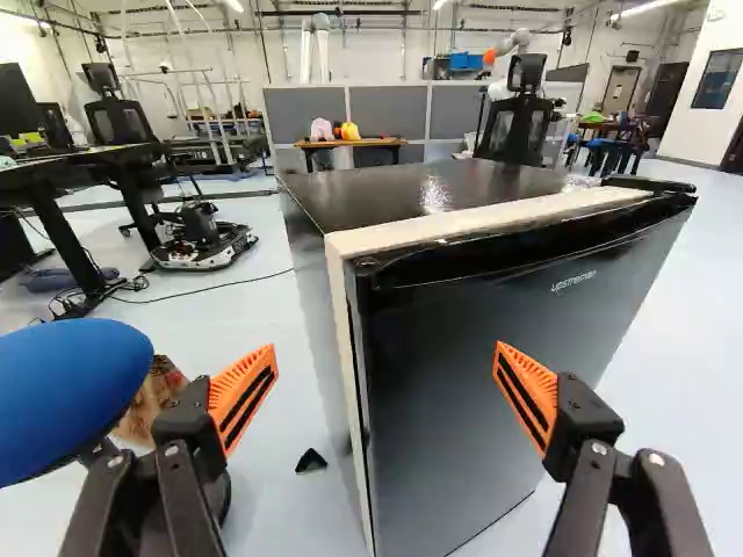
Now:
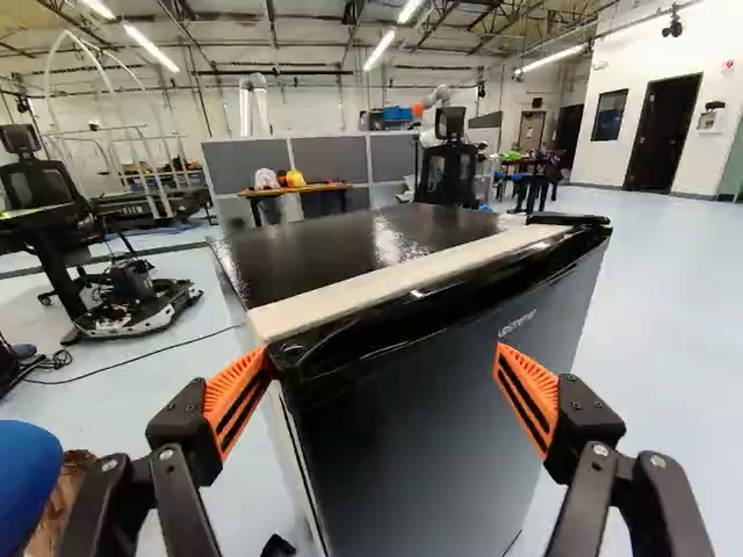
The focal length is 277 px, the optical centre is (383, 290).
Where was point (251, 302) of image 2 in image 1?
[327, 228]
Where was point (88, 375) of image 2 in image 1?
[163, 299]
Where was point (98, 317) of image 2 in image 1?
[170, 250]
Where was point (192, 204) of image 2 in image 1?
[250, 153]
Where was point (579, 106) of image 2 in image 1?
[683, 64]
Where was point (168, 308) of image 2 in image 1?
[229, 249]
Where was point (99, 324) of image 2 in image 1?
[171, 256]
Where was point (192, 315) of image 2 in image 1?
[249, 258]
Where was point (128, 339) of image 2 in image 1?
[195, 272]
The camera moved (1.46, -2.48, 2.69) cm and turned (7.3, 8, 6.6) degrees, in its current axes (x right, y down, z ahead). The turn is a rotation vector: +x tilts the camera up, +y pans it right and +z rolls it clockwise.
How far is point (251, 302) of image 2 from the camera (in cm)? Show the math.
Match in image 1: (327, 228)
Lens distortion: small
Without the rotation = (327, 228) rotated by (-7.3, -8, -6.6) degrees = (282, 272)
Shift in x = 282 - 251 = 31 px
Pixels from centre = 282 - 383 = -101 px
Depth = (focal length · move right - pixels from centre · move ahead) / shift = (277 · 1.46 - (-101) · 2.69) / 31 = (404.42 - (-271.69)) / 31 = 676.11 / 31 = 21.8 cm
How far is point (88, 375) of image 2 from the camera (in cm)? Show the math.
Match in image 1: (163, 299)
Lens distortion: too large to triangulate
Estimated depth ≈ 132.7 cm
